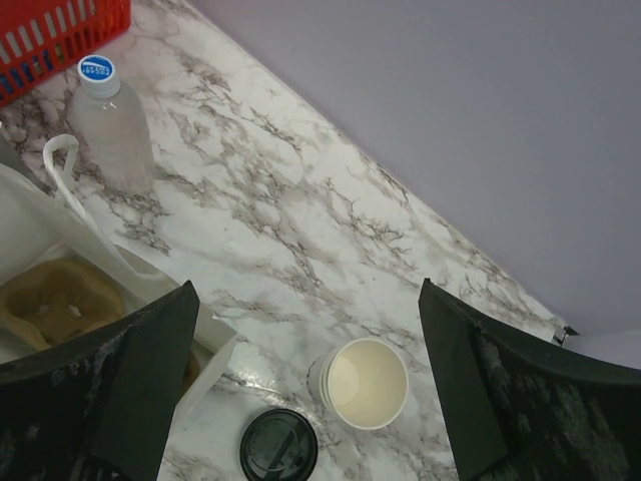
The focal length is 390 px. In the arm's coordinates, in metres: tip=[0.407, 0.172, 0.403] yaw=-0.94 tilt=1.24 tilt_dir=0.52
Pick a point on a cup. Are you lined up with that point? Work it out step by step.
Cup: at (359, 381)
Where the gripper would land if lowered straight down: (226, 358)
Error right in the picture ≈ 0.165 m
Error up in the picture ≈ -0.028 m
Picture right, in the arm's axes = (cos(yaw), sin(yaw)) = (cos(-0.94), sin(-0.94)) = (0.590, -0.808)
Picture up, in the arm's axes = (-sin(yaw), cos(yaw)) = (0.808, 0.590)
Move = error right × picture right + error up × picture up = 0.165 × (0.590, -0.808) + (-0.028) × (0.808, 0.590) = (0.075, -0.150) m
Goal = tip + move = (0.407, 0.172) + (0.075, -0.150) = (0.482, 0.022) m
Distance to move = √(0.075² + (-0.150)²) = 0.168 m
Lined up (within 0.02 m)? 0.168 ≥ 0.02, so no
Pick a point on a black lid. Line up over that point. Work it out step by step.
Black lid: at (278, 445)
Where the gripper would land if lowered straight down: (226, 358)
Error right in the picture ≈ 0.069 m
Error up in the picture ≈ -0.102 m
Picture right, in the arm's axes = (cos(yaw), sin(yaw)) = (cos(-0.94), sin(-0.94)) = (0.590, -0.808)
Picture up, in the arm's axes = (-sin(yaw), cos(yaw)) = (0.808, 0.590)
Move = error right × picture right + error up × picture up = 0.069 × (0.590, -0.808) + (-0.102) × (0.808, 0.590) = (-0.042, -0.116) m
Goal = tip + move = (0.407, 0.172) + (-0.042, -0.116) = (0.365, 0.056) m
Distance to move = √((-0.042)² + (-0.116)²) = 0.123 m
Lined up before the move (within 0.02 m)? 0.123 ≥ 0.02, so no
